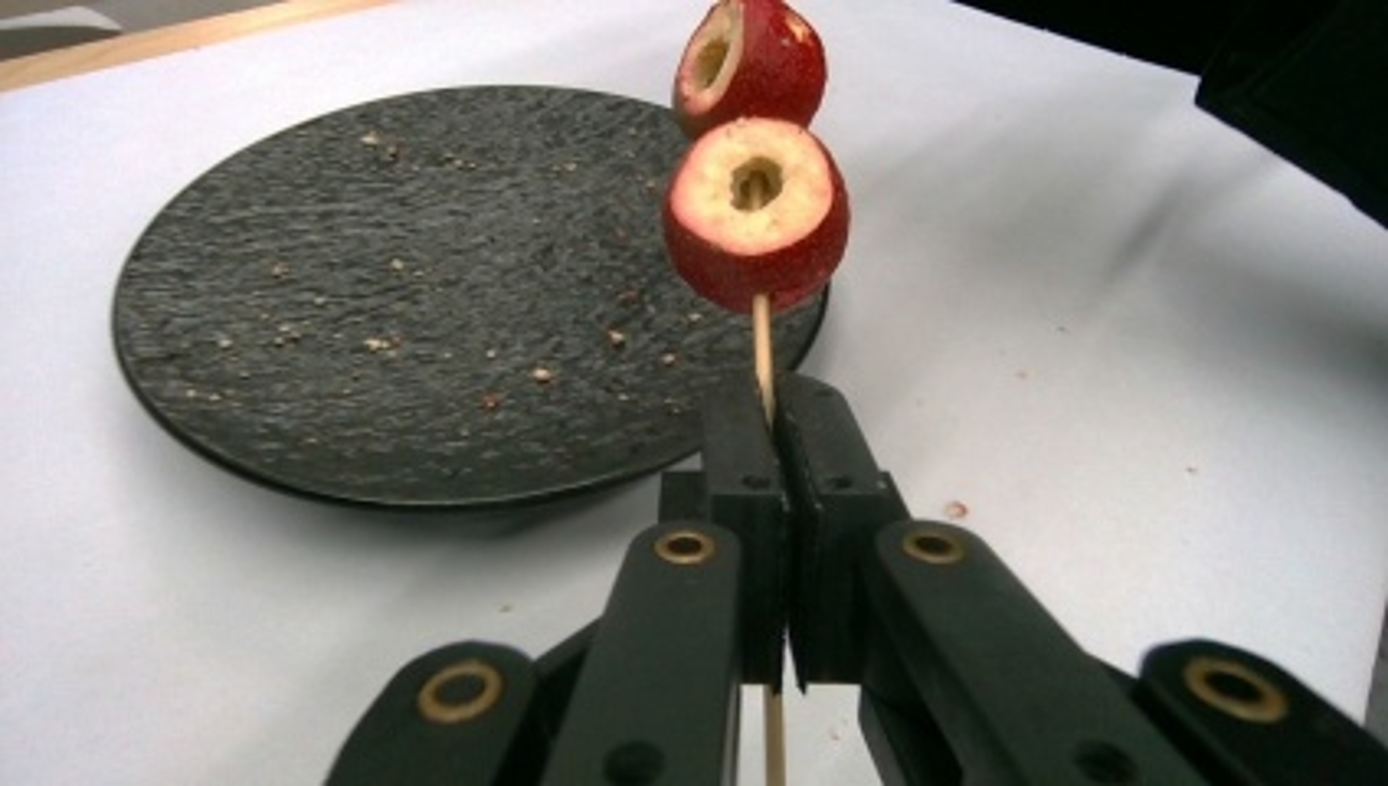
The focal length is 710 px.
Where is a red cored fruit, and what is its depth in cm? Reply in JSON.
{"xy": [757, 194], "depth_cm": 9.9}
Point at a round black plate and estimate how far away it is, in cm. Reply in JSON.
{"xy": [417, 335], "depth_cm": 20.8}
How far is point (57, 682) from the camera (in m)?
0.147
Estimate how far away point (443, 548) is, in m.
0.173
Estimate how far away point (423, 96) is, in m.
0.282
